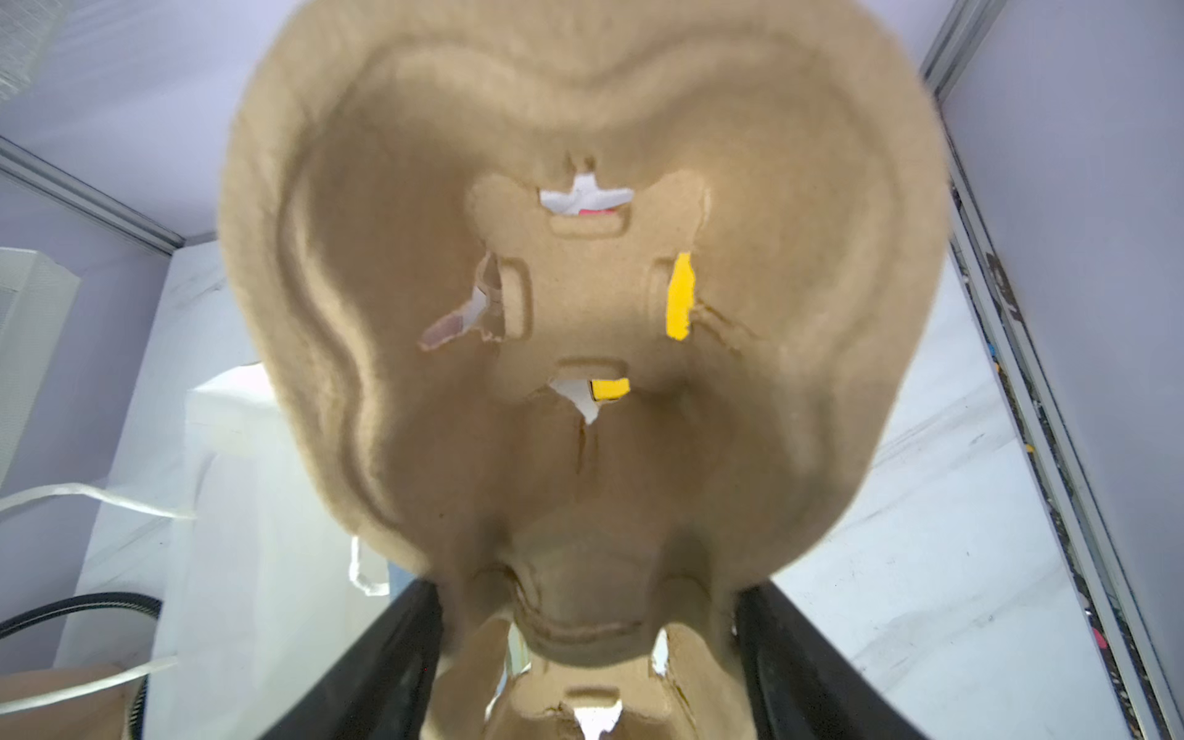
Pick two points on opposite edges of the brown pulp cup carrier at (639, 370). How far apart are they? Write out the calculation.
Actual size ≈ 10.3 cm
Edges: (266, 370), (907, 370)
Apparent size = 907 - 266 = 641 px
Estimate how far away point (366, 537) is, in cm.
8.1
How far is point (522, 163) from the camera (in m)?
0.072
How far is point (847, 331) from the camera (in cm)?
6.8
